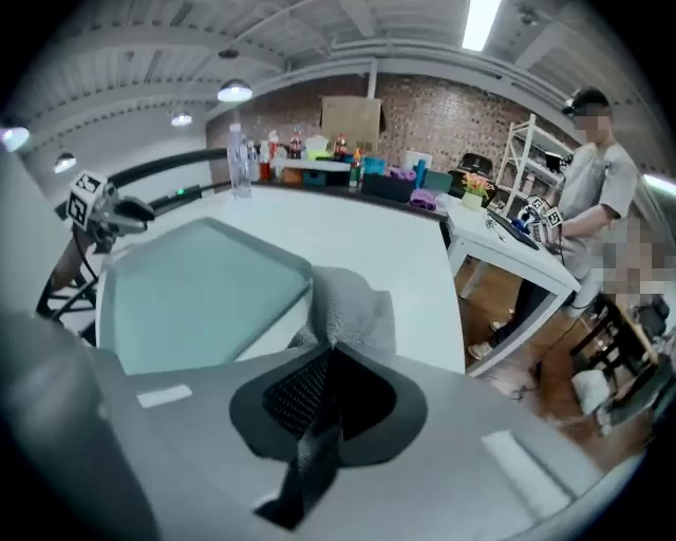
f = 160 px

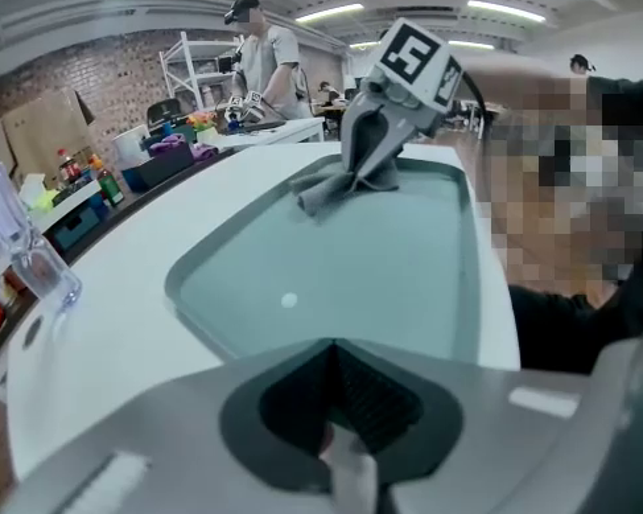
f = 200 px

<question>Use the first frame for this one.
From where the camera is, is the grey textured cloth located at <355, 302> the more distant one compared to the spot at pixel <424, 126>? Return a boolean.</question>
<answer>false</answer>
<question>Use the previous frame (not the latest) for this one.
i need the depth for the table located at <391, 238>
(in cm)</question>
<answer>27.1</answer>
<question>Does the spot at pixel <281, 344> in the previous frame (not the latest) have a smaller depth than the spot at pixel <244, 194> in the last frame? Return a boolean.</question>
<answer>true</answer>
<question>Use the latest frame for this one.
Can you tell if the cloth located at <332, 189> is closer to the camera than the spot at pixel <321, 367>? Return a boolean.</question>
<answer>false</answer>
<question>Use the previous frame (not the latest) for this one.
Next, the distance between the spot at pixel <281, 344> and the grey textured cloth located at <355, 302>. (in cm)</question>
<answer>6.9</answer>
